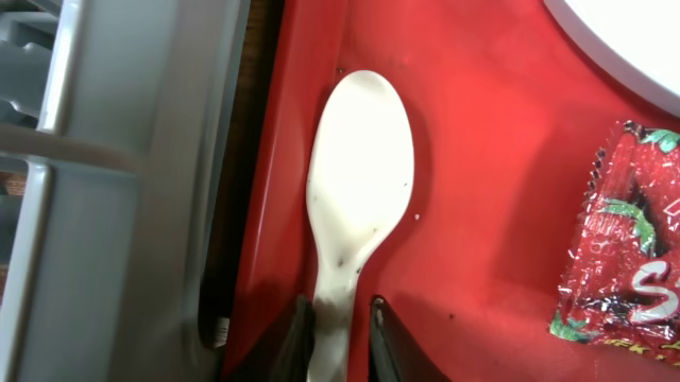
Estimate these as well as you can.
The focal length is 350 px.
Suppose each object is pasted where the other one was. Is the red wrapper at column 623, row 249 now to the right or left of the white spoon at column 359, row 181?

left

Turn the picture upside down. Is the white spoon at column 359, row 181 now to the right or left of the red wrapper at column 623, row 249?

right

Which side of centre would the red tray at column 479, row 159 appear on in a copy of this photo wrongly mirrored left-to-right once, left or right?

left

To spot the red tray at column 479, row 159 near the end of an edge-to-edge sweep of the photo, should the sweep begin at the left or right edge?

left

